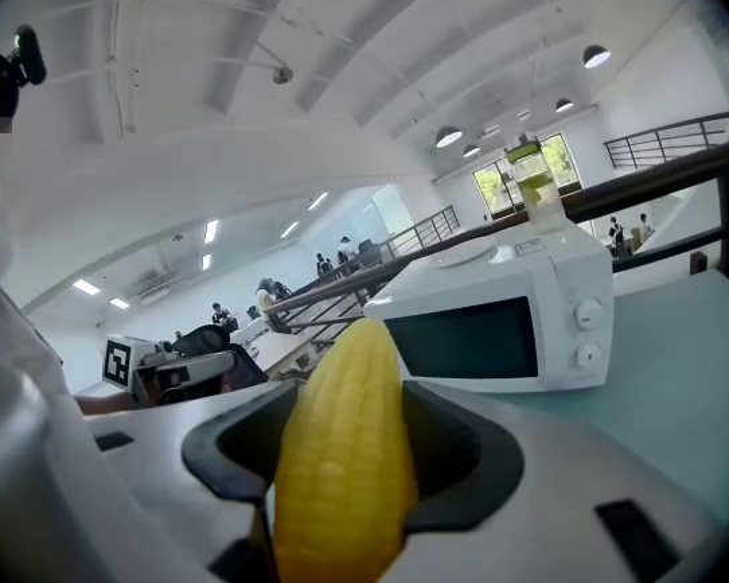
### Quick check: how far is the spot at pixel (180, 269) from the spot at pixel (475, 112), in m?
9.09

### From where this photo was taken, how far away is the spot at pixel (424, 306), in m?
0.35

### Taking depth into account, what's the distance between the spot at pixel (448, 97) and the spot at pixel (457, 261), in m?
5.61

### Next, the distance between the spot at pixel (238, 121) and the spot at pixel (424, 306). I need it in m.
3.21

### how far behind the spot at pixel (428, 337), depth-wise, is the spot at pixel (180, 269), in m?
3.94

